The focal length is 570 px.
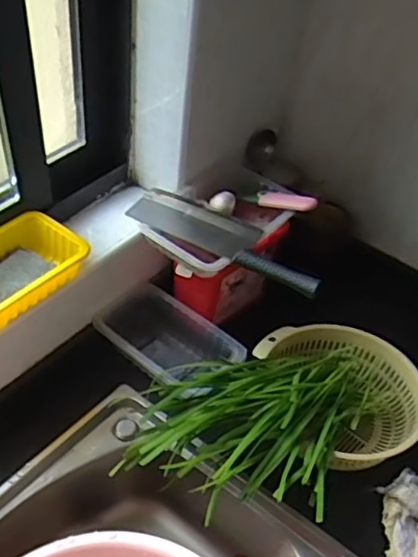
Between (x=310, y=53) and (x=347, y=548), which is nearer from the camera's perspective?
(x=347, y=548)

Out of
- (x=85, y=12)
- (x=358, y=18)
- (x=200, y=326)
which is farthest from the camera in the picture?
(x=358, y=18)

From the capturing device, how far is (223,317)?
0.935 metres

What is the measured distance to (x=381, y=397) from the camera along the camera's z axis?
85.2 cm

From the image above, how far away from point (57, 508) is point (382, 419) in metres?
0.497

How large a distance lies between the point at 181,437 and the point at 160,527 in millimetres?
273

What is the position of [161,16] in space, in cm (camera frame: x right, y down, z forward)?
(-6.5, -31.6, 76.8)

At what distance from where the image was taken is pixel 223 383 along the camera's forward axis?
74.3 centimetres

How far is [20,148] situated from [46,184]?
7.0 centimetres

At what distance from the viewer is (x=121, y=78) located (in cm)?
83.0

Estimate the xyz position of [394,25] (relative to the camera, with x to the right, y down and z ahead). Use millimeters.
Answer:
(286, -392, 1056)

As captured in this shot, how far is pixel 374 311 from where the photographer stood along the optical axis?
1068 millimetres

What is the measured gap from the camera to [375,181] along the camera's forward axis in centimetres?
99.5

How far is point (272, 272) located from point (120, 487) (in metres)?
0.406

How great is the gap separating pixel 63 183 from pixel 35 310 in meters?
0.255

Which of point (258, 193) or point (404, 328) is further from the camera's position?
point (404, 328)

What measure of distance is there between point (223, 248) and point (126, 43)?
0.969 feet

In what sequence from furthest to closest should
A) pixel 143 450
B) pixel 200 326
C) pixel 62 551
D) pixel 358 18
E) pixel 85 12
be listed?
pixel 358 18 > pixel 200 326 > pixel 85 12 > pixel 143 450 > pixel 62 551

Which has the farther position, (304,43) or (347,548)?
(304,43)

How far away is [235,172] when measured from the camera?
90.4 centimetres

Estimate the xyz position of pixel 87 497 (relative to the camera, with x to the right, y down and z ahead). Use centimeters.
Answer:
(-18.9, 34.3, 83.3)

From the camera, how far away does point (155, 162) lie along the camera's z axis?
2.934 feet

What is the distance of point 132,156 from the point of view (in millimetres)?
910
